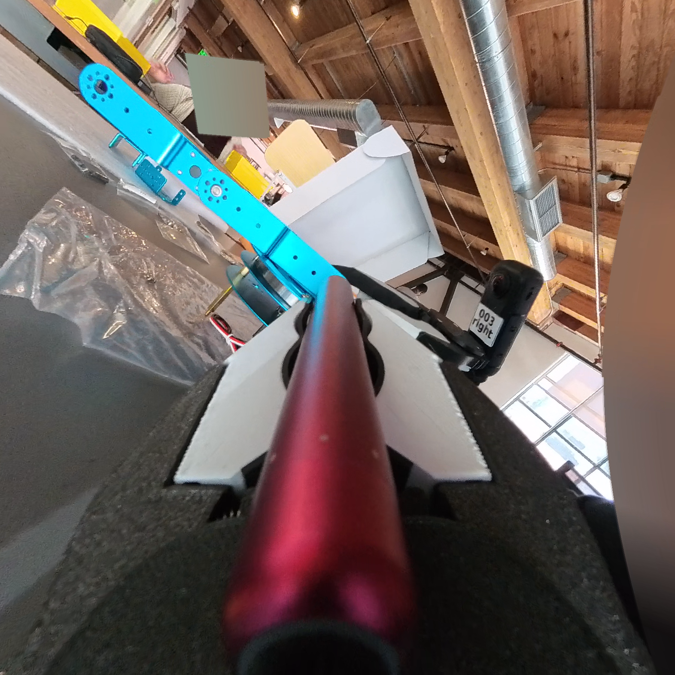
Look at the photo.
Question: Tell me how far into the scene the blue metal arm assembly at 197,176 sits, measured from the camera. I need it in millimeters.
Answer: 207

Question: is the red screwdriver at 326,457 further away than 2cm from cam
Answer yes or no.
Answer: Yes.

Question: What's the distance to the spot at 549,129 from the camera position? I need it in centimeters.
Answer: 283.6

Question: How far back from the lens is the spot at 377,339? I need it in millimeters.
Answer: 104

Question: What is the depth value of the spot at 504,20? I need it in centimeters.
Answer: 209.2

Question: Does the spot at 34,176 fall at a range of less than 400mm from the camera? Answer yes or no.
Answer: Yes.

